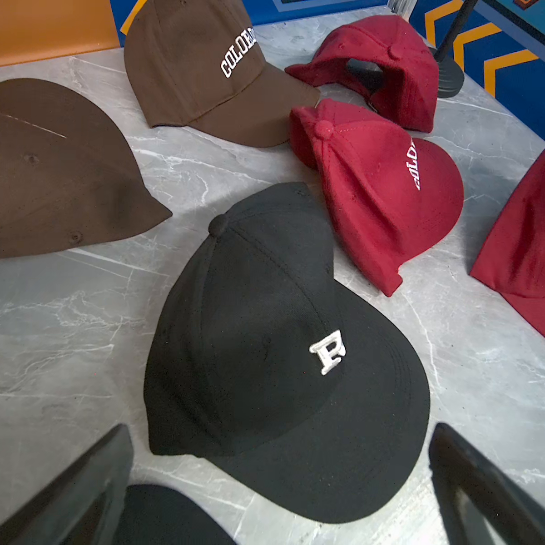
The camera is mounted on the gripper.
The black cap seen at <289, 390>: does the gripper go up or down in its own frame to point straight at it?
down

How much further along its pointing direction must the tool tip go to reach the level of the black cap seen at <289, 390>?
3.3 in

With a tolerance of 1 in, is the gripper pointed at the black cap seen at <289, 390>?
no

